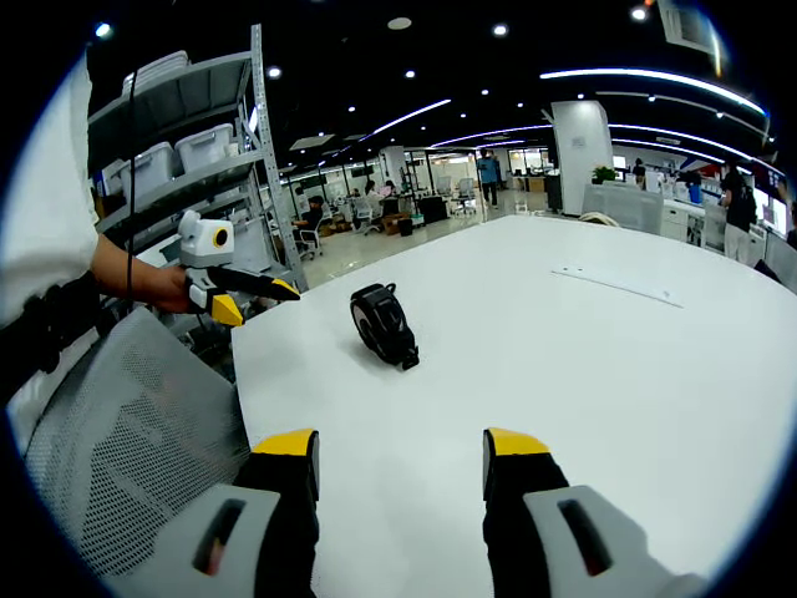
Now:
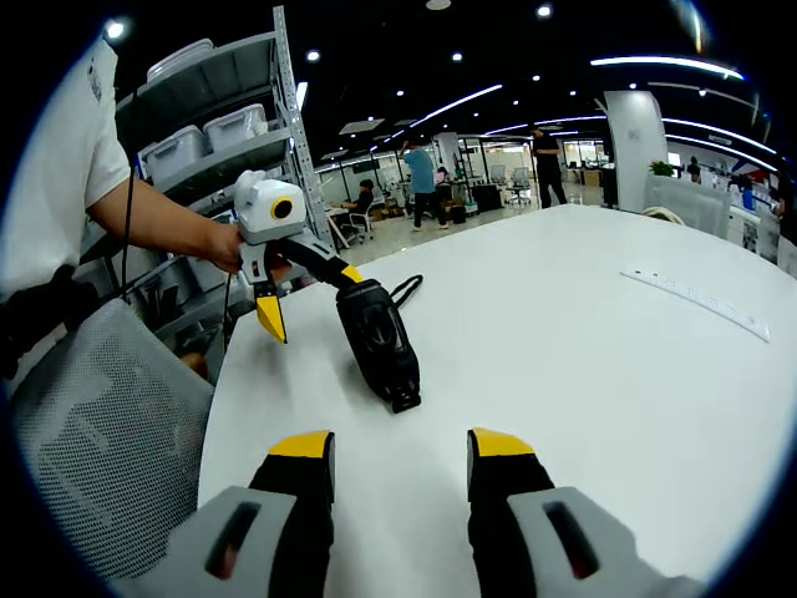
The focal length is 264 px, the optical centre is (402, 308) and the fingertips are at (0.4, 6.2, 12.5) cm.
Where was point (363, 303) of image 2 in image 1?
[376, 299]
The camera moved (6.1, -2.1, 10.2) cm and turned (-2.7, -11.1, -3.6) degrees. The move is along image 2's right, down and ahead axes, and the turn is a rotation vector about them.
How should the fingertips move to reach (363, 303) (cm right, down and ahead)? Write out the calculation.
In image 1: (376, 299)
Lens distortion: small
With the camera's turn undone = (376, 299) rotated by (2.7, 11.1, 3.6) degrees = (428, 286)
Disparity in x = 428 - 363 = 65 px
Pixels from centre = 428 - 402 = 26 px
Depth = (focal length × move right - pixels from centre × move ahead) / disparity = (264 × 6.1 - 26 × 10.2) / 65 = (1610.4 - 265.2) / 65 = 1345.2 / 65 = 20.7 cm
Right of the camera = (x - centre x) × depth / focal length = (363 - 402) × 20.7 / 264 = -3.1 cm
Down from the camera = (y - centre y) × depth / focal length = (303 - 308) × 20.7 / 264 = -0.4 cm
From the fingertips = (right, down, depth) - fingertips = (-3.1, -0.4, 20.7) - (0.4, 6.2, 12.5) = (-3.5, -6.6, 8.2) cm
Is that point where the fingertips would close? no
